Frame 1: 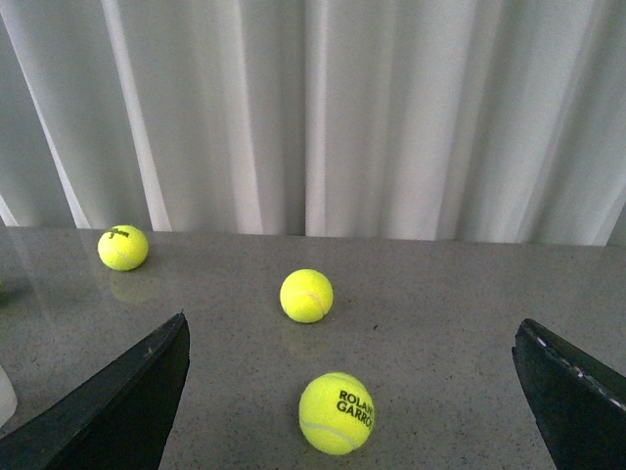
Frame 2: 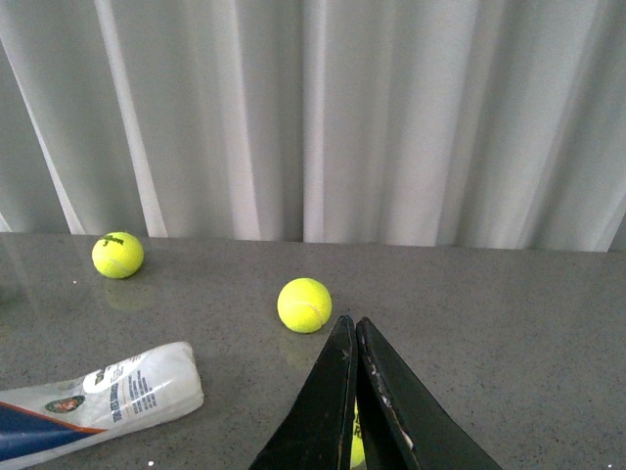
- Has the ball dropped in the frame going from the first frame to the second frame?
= no
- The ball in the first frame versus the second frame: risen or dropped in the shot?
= dropped
